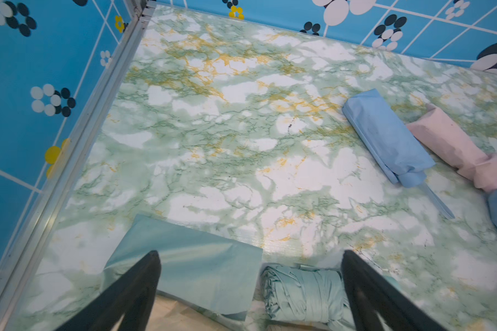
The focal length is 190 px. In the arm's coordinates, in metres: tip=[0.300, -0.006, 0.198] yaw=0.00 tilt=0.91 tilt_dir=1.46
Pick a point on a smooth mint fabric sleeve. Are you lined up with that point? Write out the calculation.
Smooth mint fabric sleeve: at (211, 266)
Where the gripper would land, going straight down: (229, 252)
Gap right in the image ≈ -0.021 m
Gap up in the image ≈ -0.013 m
Image right, in the arm's axes = (cos(yaw), sin(yaw)) = (cos(0.00), sin(0.00)) = (1.000, 0.000)
Image up, in the arm's axes = (-sin(yaw), cos(yaw)) = (0.000, 1.000)
Move = gap right * image right + gap up * image up = -0.021 * (1.000, 0.000) + (-0.013) * (0.000, 1.000) = (-0.021, -0.013) m
Goal = tip + move = (0.300, -0.006) + (-0.021, -0.013) = (0.279, -0.019) m
Length of the move = sqrt((-0.021)^2 + (-0.013)^2) = 0.025 m
Lined up (within 0.02 m)? 0.025 >= 0.02, so no
